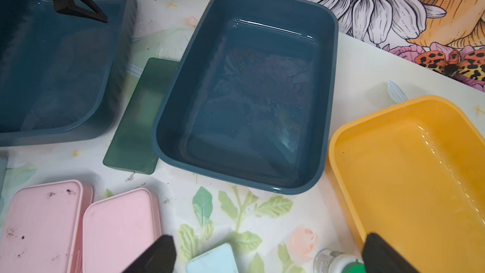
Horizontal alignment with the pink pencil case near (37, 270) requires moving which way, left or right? Left.
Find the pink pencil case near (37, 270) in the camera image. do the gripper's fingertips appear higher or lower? Higher.
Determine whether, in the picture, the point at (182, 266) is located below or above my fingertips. Below.
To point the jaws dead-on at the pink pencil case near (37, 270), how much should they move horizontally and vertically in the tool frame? 0.28 m left, 0.17 m down.
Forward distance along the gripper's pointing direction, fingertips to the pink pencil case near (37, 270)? 0.09 m.
